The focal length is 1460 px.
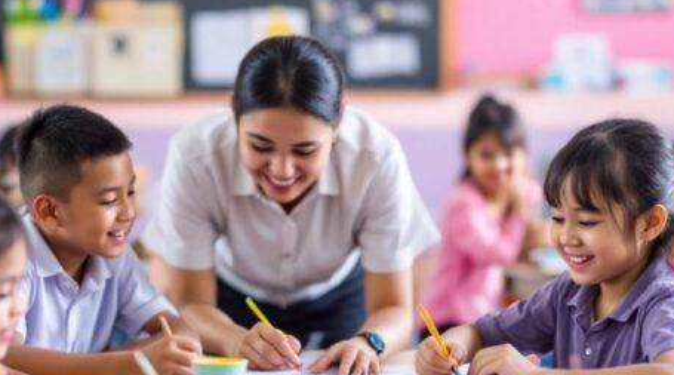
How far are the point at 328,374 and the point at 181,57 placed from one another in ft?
14.0

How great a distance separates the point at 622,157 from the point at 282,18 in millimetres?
4266

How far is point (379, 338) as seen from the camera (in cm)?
239

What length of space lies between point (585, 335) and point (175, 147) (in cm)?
92

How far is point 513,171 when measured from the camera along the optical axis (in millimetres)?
4563

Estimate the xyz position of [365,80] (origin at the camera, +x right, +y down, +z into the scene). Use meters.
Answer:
(0.12, -0.47, 6.40)

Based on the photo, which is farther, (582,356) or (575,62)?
(575,62)

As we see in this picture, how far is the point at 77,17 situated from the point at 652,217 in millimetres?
4545

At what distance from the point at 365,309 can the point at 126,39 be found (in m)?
3.51

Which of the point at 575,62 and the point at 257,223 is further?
the point at 575,62

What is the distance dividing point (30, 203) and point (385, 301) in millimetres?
731

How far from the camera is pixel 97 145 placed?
94.7 inches

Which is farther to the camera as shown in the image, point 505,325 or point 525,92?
point 525,92

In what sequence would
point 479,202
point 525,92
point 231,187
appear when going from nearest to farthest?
point 231,187, point 479,202, point 525,92

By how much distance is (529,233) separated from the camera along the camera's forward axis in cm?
451

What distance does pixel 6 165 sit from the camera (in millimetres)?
4600

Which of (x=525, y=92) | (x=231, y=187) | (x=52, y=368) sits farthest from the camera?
(x=525, y=92)

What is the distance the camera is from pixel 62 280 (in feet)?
7.90

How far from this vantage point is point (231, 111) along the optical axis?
9.01ft

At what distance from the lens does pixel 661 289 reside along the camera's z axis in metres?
2.16

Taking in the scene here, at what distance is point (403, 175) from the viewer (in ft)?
9.19

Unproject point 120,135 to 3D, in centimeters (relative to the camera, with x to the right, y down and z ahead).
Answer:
(-36, -9, 245)

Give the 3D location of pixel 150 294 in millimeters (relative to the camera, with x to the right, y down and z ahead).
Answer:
(-328, 187, 2545)
